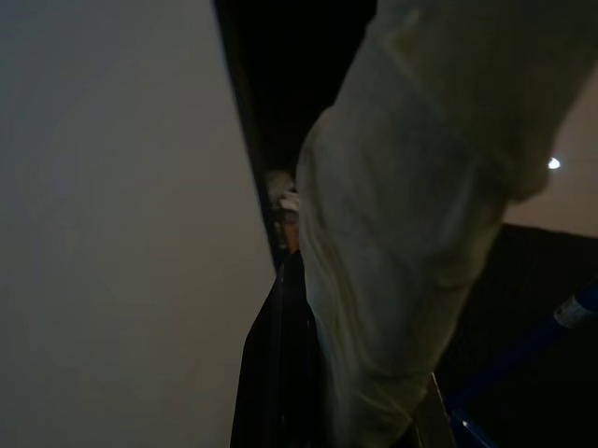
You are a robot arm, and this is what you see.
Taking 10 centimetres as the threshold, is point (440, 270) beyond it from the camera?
No
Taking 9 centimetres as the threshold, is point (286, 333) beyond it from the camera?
No
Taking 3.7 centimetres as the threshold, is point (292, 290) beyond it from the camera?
Yes
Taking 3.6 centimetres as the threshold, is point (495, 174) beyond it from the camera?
Yes
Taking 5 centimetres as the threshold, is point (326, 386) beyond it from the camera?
Yes
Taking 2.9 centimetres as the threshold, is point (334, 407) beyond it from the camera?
Yes
